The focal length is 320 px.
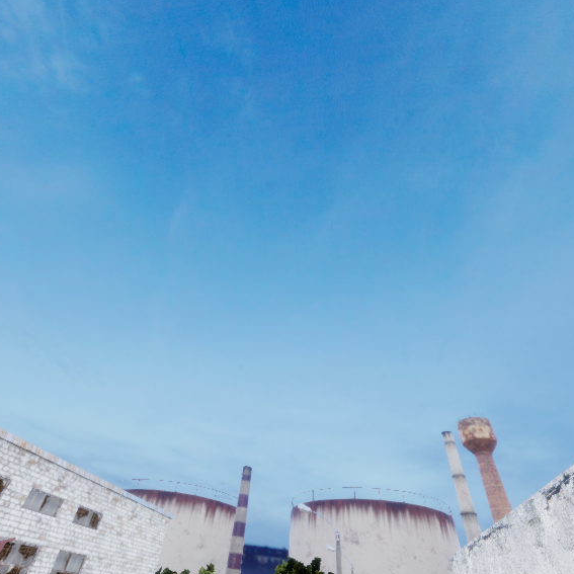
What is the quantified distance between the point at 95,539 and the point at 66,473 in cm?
630

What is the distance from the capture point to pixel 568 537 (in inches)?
244

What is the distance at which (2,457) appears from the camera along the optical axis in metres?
17.2

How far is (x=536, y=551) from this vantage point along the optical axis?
7.41 m

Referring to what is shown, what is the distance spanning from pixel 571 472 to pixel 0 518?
25486 millimetres

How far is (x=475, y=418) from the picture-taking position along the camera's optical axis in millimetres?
78148

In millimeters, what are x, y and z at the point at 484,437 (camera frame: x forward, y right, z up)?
(74799, 45435, -35452)

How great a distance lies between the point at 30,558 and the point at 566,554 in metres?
27.6

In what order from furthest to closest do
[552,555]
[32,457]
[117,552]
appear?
[117,552], [32,457], [552,555]

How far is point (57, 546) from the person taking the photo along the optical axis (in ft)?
64.6

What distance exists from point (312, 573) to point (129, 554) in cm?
2770

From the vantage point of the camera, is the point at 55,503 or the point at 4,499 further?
the point at 55,503

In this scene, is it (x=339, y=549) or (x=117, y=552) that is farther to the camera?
(x=117, y=552)

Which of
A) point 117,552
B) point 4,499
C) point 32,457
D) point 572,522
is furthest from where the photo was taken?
point 117,552

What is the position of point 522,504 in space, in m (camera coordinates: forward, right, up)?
(7.89, 5.77, -5.41)

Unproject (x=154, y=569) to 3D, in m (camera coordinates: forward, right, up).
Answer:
(28.57, -12.50, -26.61)

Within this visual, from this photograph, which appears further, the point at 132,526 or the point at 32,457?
the point at 132,526

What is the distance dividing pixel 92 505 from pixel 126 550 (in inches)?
252

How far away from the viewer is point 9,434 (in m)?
17.5

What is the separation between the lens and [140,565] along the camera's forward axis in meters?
26.8

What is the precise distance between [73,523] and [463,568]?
2388 cm

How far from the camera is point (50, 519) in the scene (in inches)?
765

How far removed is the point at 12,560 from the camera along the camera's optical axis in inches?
908
